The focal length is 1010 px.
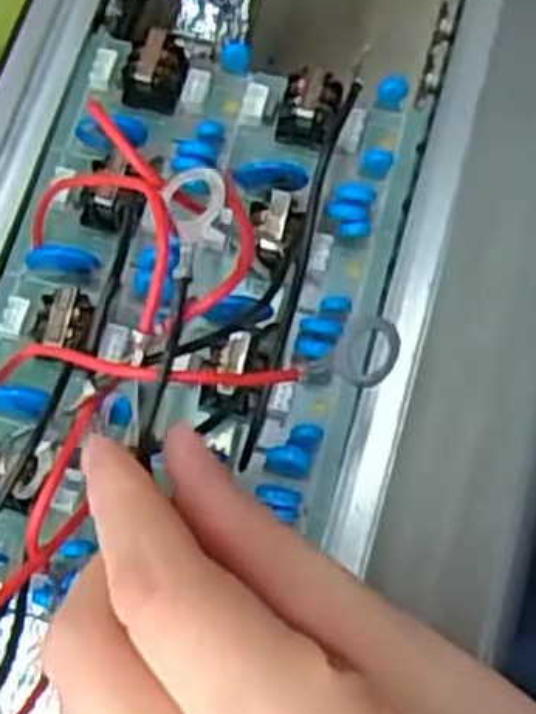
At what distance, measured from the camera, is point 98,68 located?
28.7 centimetres

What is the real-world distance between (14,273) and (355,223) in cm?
9.5

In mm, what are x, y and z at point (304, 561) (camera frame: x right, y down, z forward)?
(6, 36, 183)

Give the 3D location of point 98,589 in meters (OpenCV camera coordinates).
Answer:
(-0.028, 0.038, 0.167)

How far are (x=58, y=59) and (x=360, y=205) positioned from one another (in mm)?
98

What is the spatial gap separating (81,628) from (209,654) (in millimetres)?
26

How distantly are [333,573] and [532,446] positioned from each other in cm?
9.7

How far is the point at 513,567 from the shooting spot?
257mm

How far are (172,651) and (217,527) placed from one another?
0.035 meters

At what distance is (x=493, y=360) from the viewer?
268mm

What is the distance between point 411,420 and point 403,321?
0.089 ft

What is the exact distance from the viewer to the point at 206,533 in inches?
7.22

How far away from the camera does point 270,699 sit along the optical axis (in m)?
0.145

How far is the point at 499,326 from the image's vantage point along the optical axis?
27.2 centimetres

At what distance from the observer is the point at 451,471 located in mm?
260

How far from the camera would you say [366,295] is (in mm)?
281

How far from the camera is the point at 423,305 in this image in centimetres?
27.2

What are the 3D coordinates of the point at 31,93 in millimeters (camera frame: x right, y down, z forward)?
(-68, -77, 282)
